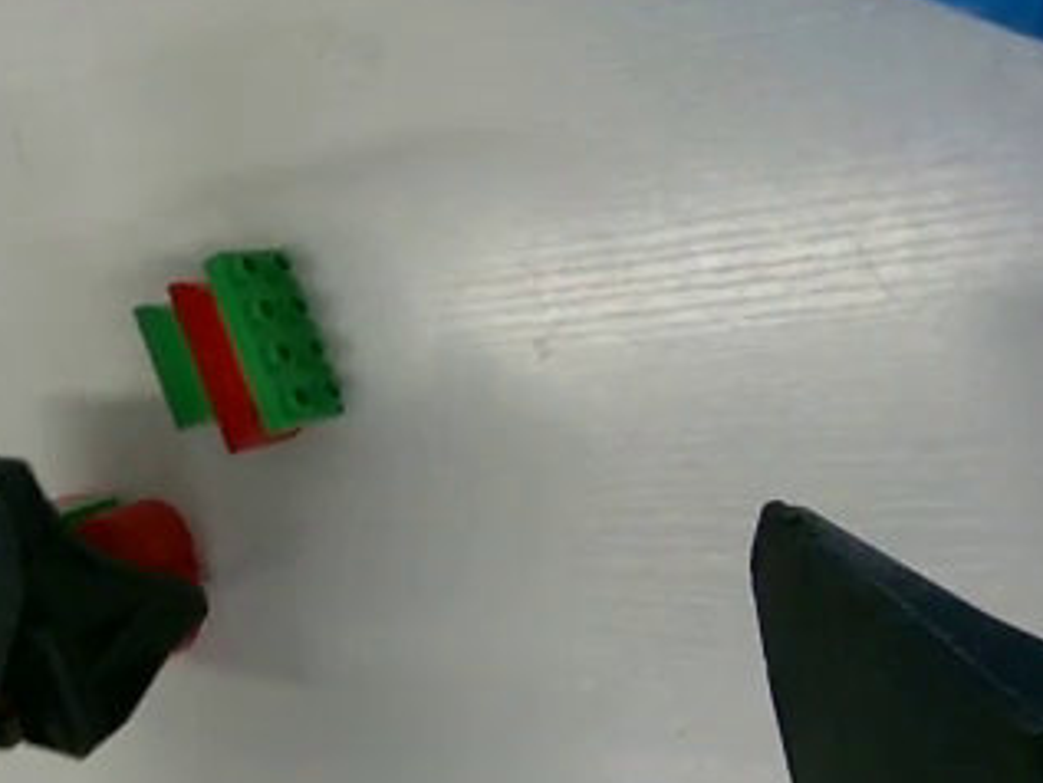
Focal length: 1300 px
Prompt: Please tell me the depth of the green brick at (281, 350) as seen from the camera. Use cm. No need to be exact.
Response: 43

